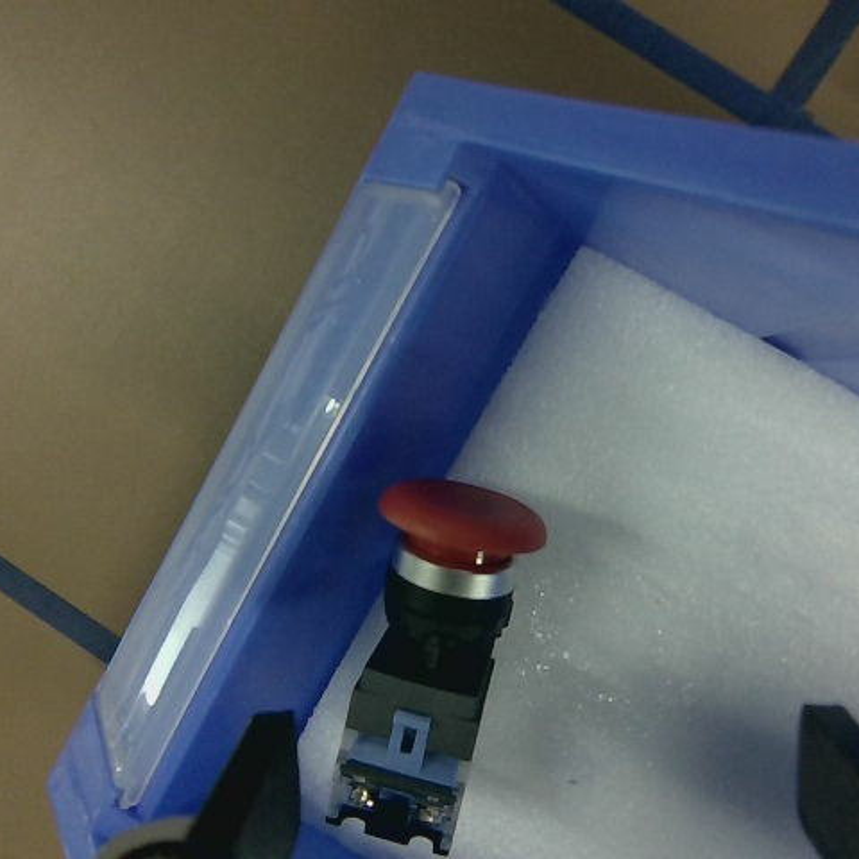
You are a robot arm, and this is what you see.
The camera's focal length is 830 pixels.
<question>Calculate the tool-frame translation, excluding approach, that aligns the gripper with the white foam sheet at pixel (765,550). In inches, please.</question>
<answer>Move 2.3 inches right and 0.9 inches up.</answer>
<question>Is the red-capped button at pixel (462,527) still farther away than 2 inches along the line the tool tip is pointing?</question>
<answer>nope</answer>
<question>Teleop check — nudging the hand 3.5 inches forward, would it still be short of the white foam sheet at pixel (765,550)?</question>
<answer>nope</answer>
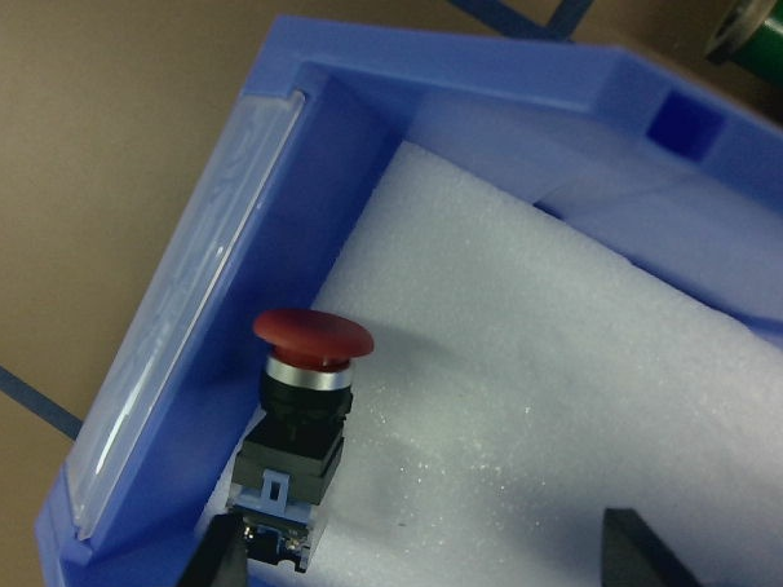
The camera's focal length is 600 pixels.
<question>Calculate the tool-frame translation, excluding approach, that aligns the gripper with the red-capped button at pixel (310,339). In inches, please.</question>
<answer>Move 1.2 inches left and 1.9 inches up.</answer>
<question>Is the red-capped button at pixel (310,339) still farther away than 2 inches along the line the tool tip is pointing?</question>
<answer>nope</answer>
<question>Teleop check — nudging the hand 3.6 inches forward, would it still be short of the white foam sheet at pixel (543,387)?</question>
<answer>nope</answer>
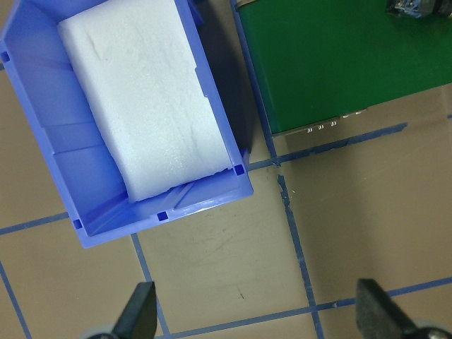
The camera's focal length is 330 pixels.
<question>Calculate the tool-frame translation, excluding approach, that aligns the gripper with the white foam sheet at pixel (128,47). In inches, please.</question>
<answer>Move 5.7 inches left and 7.3 inches up.</answer>
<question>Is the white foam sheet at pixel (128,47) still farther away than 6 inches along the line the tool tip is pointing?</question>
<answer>yep</answer>
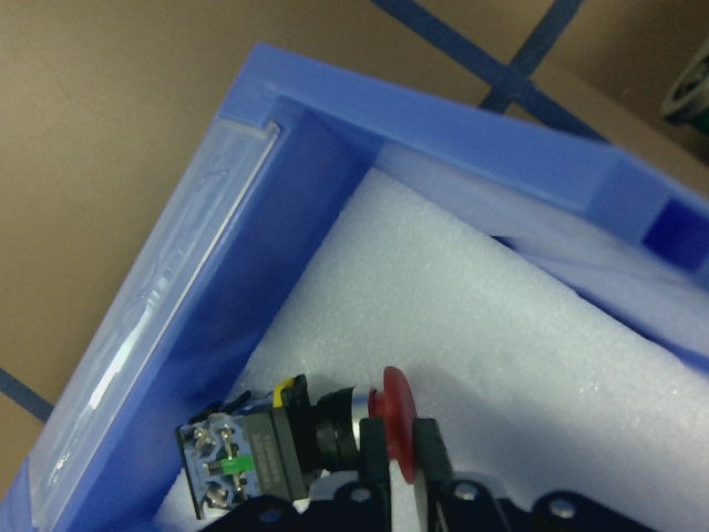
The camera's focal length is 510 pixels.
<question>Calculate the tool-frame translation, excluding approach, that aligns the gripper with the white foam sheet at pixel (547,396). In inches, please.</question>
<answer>Move 2.3 inches right and 0.2 inches up.</answer>
